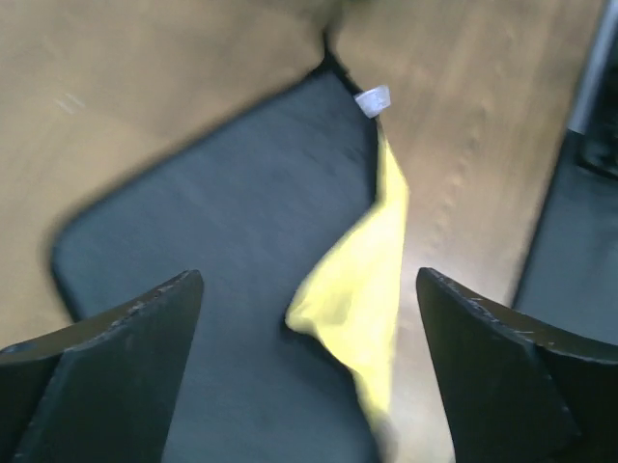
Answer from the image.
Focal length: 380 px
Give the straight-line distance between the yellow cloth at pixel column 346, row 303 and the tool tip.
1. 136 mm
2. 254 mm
1
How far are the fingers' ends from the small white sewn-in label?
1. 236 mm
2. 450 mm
1
